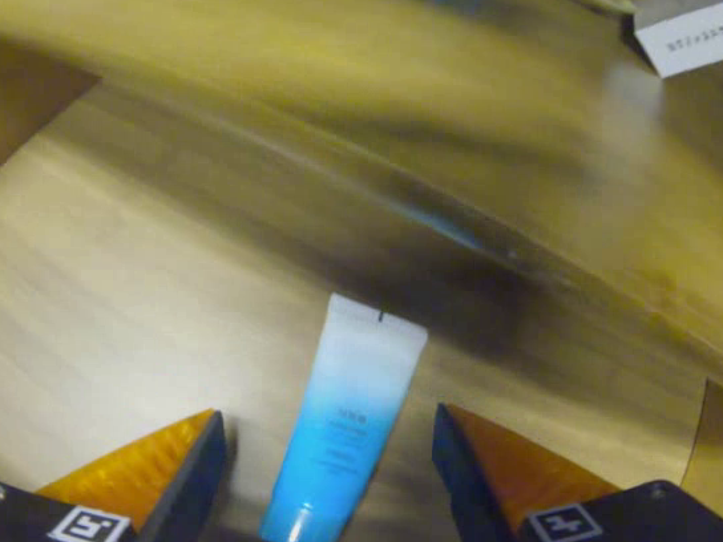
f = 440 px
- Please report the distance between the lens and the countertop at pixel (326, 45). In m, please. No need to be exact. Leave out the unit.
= 0.11
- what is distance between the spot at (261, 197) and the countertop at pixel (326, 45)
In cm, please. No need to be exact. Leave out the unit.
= 11
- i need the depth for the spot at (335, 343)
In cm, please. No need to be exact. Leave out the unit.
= 17
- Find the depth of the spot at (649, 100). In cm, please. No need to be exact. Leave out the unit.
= 15
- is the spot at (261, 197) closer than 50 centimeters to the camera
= yep
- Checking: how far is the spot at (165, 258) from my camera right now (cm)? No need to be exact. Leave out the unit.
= 19
